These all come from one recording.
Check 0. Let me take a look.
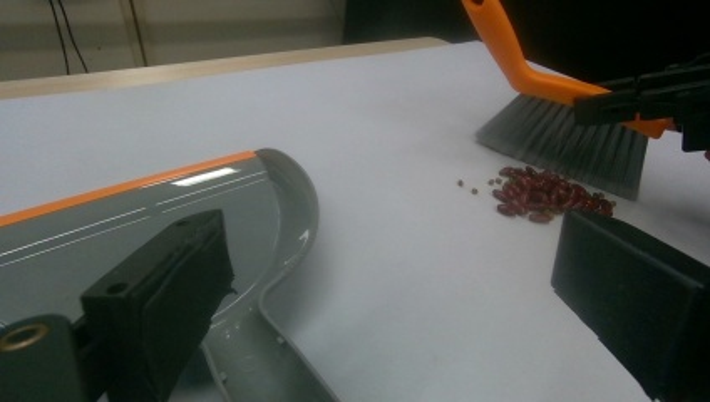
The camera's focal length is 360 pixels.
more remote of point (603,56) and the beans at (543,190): Point (603,56)
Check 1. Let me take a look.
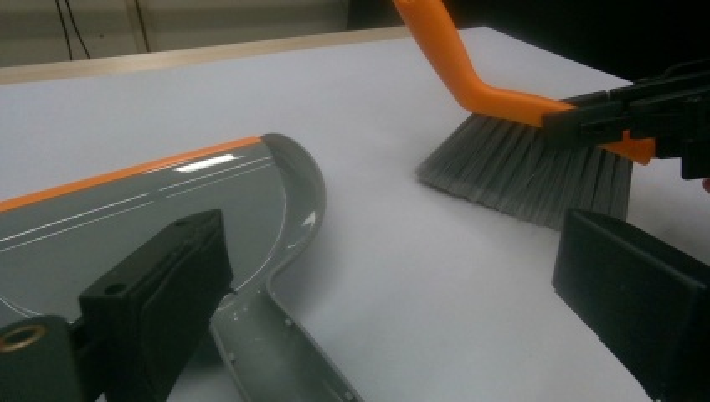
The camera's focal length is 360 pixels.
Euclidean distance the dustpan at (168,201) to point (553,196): 0.258 m
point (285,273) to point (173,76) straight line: 0.262 m
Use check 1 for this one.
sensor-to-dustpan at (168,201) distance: 0.218 m
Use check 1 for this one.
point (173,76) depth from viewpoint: 0.348 m
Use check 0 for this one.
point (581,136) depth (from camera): 0.364 m
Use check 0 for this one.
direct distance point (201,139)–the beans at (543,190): 0.283 m
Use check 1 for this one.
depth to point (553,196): 0.259 m
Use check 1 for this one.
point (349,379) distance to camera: 0.156 m
